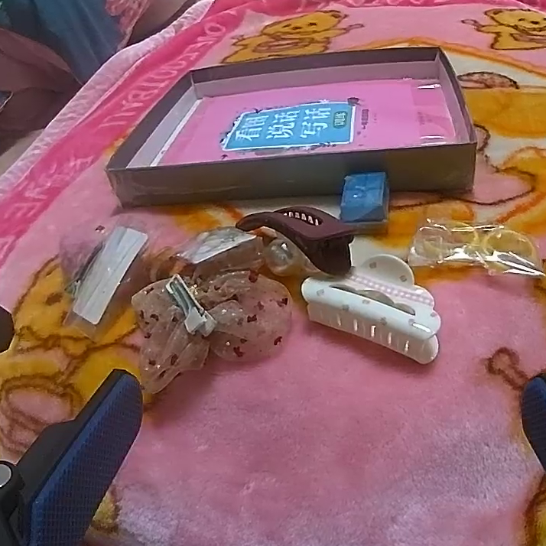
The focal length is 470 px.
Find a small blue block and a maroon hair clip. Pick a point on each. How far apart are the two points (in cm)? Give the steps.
Small blue block: pixel (363, 202), depth: about 31.2 cm
Maroon hair clip: pixel (325, 239), depth: about 24.7 cm
Offset in the image plane: about 3.6 cm
Depth offset = 31.2 - 24.7 = 6.5 cm
Total distance = sqrt(offset in the image plane^2 + depth offset^2) = sqrt(3.6^2 + 6.5^2) = 7.4 cm
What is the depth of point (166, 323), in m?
0.242
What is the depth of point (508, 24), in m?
0.628
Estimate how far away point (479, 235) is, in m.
0.285
